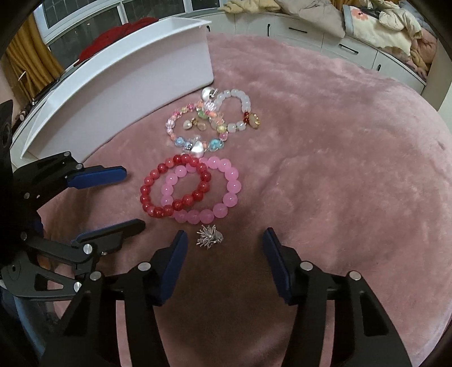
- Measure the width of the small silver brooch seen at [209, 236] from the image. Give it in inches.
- 0.7 in
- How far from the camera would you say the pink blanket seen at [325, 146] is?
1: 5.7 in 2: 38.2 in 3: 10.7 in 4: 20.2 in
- 1
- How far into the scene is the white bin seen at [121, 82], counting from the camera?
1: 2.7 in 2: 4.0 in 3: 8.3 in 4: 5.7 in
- 4
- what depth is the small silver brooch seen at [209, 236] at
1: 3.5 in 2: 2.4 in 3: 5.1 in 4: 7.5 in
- 3
